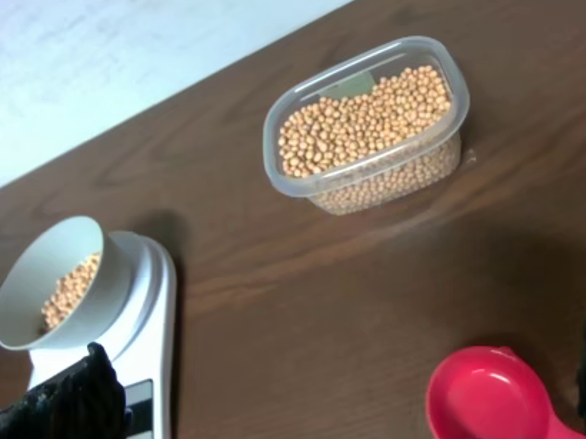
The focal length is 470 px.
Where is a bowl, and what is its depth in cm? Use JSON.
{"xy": [76, 238], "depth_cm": 43.1}
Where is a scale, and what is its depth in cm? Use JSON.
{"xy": [136, 341], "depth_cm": 39.2}
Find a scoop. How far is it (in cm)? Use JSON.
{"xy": [499, 429], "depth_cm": 25.0}
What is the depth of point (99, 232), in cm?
41.4
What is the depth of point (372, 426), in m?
0.298
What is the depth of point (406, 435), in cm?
28.6
